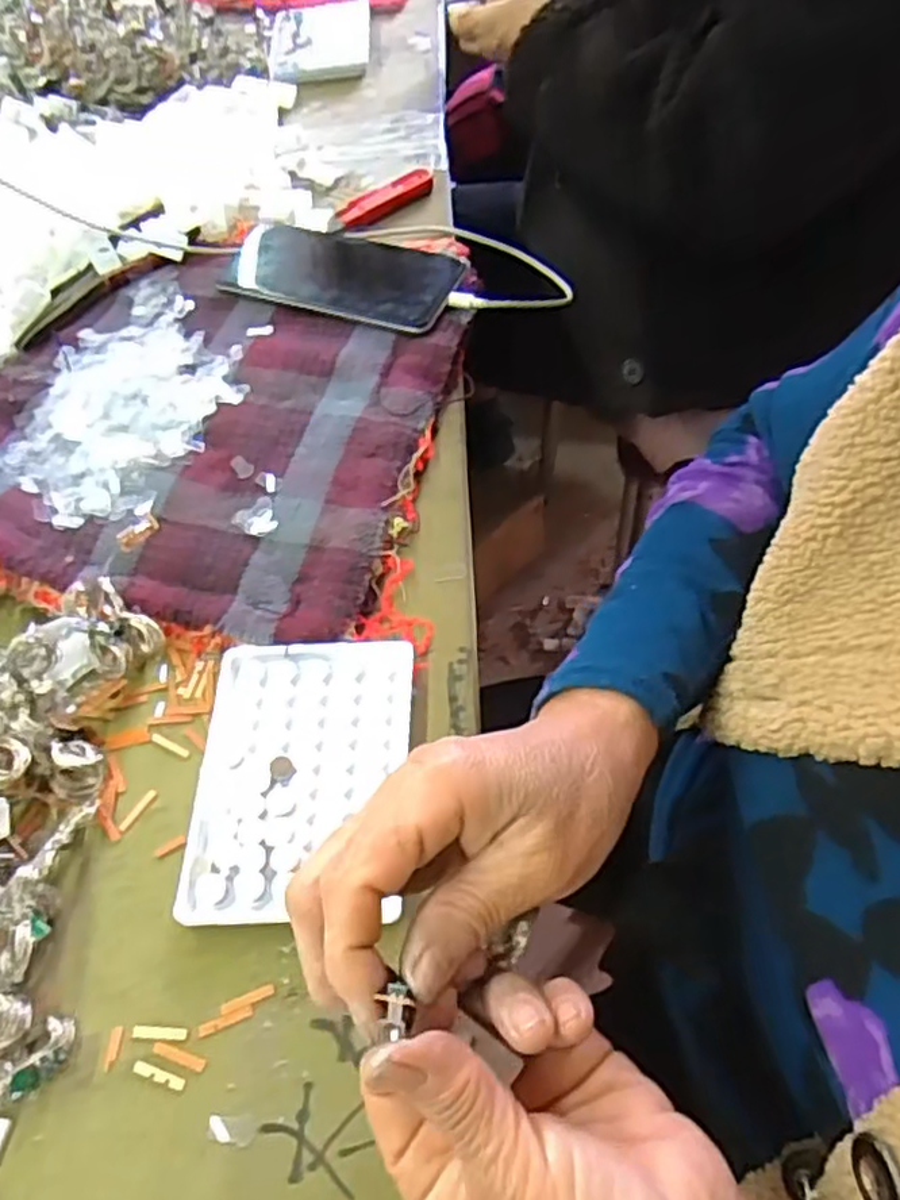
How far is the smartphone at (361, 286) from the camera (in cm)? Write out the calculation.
Opposite edges: (237, 254), (450, 299)
True size across the line of sight ≈ 14.8 cm
Size in the image = sqrt((450 - 237)^2 + (299 - 254)^2) = 218 px
Focal length ≈ 820 px
Depth = focal length * true size / size in the image = 820 * 14.8 / 218 = 55.7 cm
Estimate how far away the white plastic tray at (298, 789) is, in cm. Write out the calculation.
Opposite edges: (331, 642), (274, 925)
True size across the line of sight ≈ 13.0 cm
Size in the image = sqrt((331 - 274)^2 + (925 - 642)^2) = 289 px
Depth = focal length * true size / size in the image = 820 * 13.0 / 289 = 36.9 cm
